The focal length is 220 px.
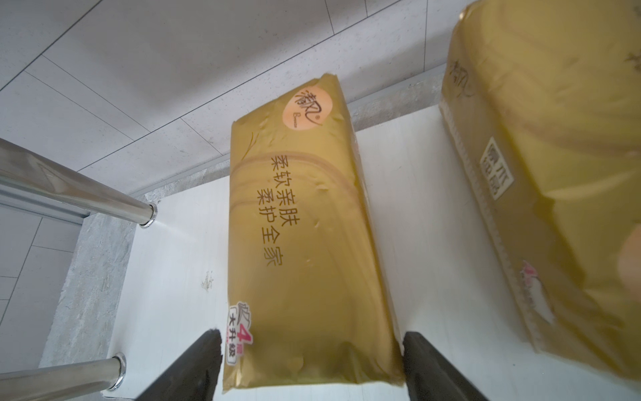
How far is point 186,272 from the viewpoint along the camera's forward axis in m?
0.239

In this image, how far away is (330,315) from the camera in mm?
95

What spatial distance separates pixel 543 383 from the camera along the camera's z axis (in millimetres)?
114

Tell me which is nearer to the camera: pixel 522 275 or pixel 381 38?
pixel 522 275

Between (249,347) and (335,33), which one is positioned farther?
(335,33)

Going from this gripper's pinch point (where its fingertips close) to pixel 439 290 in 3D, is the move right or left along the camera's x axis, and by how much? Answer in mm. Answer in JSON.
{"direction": "right", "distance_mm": 81}

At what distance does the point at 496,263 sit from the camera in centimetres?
13.5

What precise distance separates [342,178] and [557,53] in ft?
0.307

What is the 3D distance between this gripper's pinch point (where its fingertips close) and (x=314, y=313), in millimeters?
10

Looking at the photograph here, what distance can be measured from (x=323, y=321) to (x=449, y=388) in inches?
1.84

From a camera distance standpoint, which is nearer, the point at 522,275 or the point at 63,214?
the point at 522,275

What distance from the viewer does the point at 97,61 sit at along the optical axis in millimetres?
263

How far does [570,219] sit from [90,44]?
0.408 metres

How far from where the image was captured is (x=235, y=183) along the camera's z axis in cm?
13.9

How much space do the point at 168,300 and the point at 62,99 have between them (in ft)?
0.984

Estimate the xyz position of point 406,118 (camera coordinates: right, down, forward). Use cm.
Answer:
(8.2, -7.4, 19.1)

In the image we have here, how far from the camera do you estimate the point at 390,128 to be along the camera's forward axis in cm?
19.4

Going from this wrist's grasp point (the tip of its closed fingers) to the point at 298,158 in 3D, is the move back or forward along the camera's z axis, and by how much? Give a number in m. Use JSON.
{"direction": "forward", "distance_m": 0.029}

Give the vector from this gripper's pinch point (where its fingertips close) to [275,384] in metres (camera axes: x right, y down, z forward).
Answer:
(-0.016, 0.018, 0.002)

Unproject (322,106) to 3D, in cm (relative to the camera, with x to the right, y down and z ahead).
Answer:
(0.7, -5.9, 13.5)

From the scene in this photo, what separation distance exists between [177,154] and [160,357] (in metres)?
0.311

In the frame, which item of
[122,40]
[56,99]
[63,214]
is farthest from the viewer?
[63,214]

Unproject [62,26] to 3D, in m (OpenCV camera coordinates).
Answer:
(-0.253, -0.178, 0.230)

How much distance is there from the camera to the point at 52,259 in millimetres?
500

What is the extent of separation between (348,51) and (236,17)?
0.419 feet

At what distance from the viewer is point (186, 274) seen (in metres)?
0.238

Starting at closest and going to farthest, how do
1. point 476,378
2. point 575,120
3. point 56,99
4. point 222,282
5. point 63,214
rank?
point 575,120, point 476,378, point 222,282, point 56,99, point 63,214
